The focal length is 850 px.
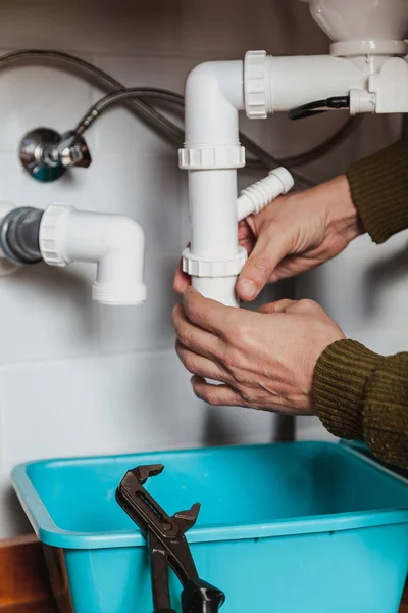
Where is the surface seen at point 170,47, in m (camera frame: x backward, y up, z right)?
(-0.94, 0.29, -0.04)

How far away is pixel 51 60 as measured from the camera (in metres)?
0.89

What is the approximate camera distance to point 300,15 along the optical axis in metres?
0.99

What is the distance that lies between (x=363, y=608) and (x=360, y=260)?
0.47 m

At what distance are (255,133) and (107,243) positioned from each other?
31 centimetres

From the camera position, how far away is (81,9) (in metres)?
0.90

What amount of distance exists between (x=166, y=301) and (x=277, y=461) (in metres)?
0.22

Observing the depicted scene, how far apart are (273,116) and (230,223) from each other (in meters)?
0.30

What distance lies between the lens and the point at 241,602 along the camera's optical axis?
0.70 meters

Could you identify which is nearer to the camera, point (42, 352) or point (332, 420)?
point (332, 420)

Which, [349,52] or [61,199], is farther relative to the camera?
[61,199]

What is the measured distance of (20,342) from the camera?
0.93m

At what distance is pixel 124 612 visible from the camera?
0.69 meters

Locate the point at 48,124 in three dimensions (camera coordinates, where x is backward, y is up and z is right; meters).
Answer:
(-0.90, 0.19, -0.16)

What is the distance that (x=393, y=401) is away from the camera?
0.63 meters

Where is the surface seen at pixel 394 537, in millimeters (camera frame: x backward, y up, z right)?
(-735, -199, 164)

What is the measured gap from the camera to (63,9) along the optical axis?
89 cm

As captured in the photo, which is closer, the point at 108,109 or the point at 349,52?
the point at 349,52

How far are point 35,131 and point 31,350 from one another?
9.3 inches

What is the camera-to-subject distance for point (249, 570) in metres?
0.70

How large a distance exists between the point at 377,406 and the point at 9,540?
49 centimetres

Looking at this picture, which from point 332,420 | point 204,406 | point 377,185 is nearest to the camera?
point 332,420

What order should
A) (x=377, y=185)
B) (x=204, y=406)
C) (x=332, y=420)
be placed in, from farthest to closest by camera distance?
(x=204, y=406) > (x=377, y=185) > (x=332, y=420)
